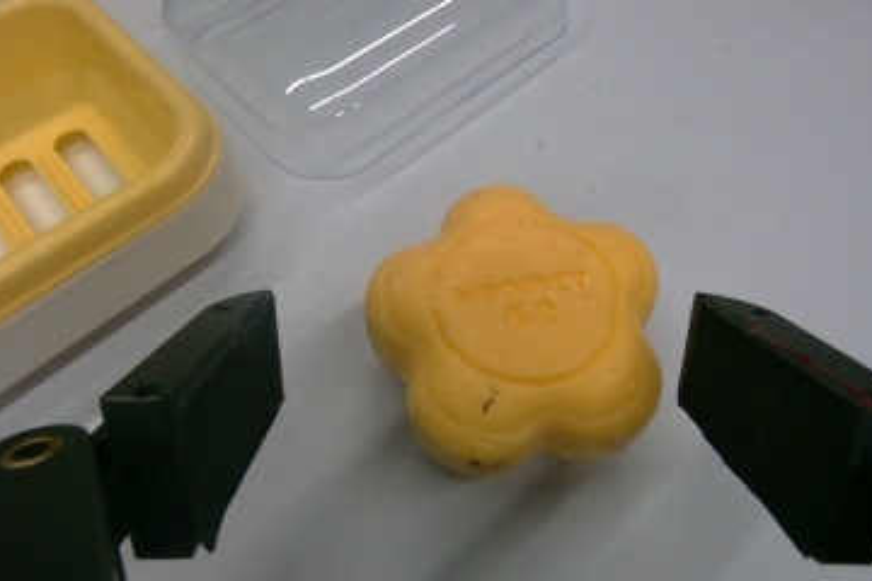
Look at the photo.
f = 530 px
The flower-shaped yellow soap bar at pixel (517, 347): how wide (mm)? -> 60 mm.
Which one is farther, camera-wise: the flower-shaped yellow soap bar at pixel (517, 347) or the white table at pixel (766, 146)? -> The white table.
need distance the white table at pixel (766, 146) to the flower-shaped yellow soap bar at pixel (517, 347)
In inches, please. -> 5.1 in.
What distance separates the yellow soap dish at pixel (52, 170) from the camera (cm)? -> 15.5 cm.
